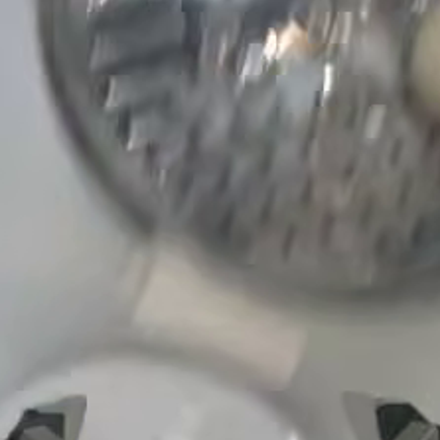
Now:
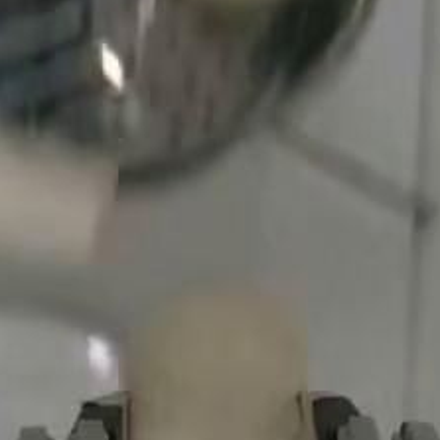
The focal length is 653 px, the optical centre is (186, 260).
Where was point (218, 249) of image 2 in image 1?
[390, 331]
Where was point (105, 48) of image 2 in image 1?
[327, 167]
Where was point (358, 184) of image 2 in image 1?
out of view
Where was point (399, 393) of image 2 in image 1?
out of view
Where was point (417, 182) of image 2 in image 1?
out of view
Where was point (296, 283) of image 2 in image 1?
out of view
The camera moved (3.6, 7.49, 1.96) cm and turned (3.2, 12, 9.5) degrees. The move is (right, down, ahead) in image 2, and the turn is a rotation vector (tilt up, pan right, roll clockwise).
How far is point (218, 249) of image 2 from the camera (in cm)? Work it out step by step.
Same point in image 1: (390, 331)
Lens distortion: small
Corrected for the turn = (390, 331) rotated by (-3.2, -12, -9.5) degrees = (260, 342)
Disparity in y = 342 - 249 = 93 px
Pixels from centre = 342 - 260 = 82 px
Depth = (focal length * move down - pixels from centre * move ahead) / disparity = (653 * 7.49 - 82 * 1.96) / 93 = (4890.97 - 160.72) / 93 = 4730.25 / 93 = 50.9 cm
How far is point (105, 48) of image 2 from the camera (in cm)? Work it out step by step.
Same point in image 1: (327, 167)
Lens distortion: small
Corrected for the turn = (327, 167) rotated by (-3.2, -12, -9.5) degrees = (174, 195)
Disparity in y = 195 - 48 = 147 px
Pixels from centre = 195 - 260 = -65 px
Depth = (focal length * move down - pixels from centre * move ahead) / disparity = (653 * 7.49 - (-65) * 1.96) / 147 = (4890.97 - (-127.4)) / 147 = 5018.37 / 147 = 34.1 cm
